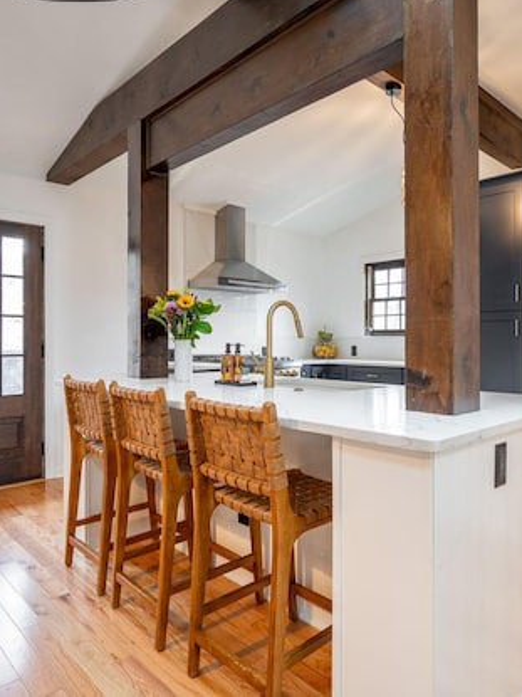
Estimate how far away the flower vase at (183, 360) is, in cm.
281.2
